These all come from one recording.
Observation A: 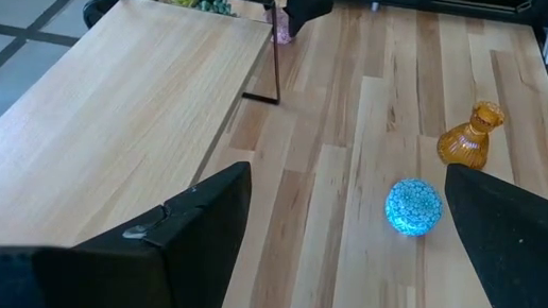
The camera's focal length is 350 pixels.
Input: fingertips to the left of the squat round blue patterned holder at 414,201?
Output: yes
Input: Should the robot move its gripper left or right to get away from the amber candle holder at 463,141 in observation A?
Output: left
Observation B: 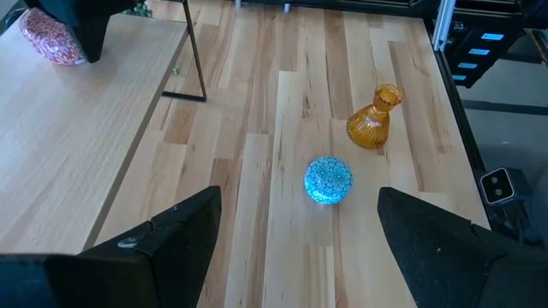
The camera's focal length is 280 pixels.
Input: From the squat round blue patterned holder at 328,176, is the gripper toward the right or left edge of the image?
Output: left
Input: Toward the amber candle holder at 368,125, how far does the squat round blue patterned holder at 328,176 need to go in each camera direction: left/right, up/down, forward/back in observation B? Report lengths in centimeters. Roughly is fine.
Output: right: 8 cm, then up: 8 cm, then forward: 6 cm
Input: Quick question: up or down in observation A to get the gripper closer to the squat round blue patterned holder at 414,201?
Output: down
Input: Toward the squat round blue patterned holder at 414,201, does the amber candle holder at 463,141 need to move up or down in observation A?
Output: down
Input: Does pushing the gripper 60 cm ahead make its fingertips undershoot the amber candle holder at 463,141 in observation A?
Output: no
